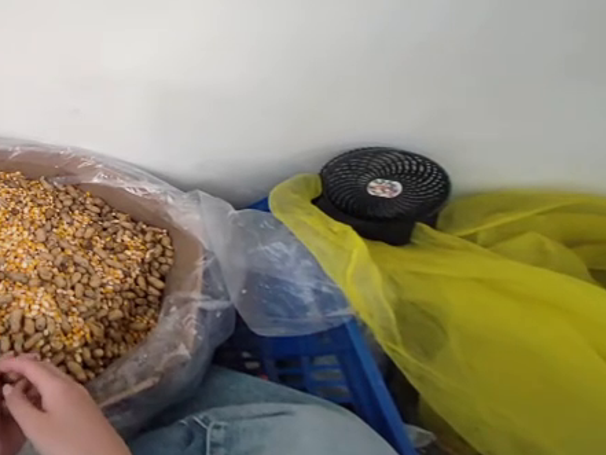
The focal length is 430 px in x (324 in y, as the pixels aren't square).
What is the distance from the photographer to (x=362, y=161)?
790 millimetres

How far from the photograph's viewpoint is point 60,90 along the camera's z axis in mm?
547

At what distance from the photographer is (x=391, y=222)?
831mm

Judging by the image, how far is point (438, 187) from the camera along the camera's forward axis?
0.817 metres

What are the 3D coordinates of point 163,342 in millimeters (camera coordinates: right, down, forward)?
(-155, 199, 627)

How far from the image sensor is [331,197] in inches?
31.20

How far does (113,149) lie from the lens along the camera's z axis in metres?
0.698

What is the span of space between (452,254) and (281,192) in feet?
0.727

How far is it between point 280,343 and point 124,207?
316mm

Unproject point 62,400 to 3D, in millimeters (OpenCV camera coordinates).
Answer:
(-165, 186, 357)

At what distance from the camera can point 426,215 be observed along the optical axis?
0.852 meters

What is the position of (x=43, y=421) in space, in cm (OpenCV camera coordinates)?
(-16.9, 19.7, 33.7)

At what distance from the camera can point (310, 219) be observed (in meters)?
0.718

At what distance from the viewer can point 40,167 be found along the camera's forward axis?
66.8 centimetres
